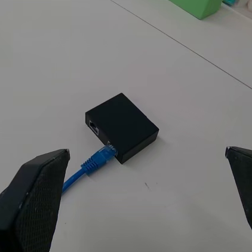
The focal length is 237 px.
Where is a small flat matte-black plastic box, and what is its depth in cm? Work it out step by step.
Pixel: (122, 134)
Edge pixels: (102, 103), (142, 149)
Span in pixels = √((142 - 102)² + (149 - 103)²) = 61 px
Real span ≈ 5.3 cm
Depth = focal length × real span / span in pixels = 237 × 5.3 / 61 = 20.6 cm
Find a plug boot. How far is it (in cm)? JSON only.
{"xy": [97, 159], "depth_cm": 18.5}
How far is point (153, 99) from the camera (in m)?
0.246
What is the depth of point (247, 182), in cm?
8.6
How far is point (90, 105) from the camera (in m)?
0.229
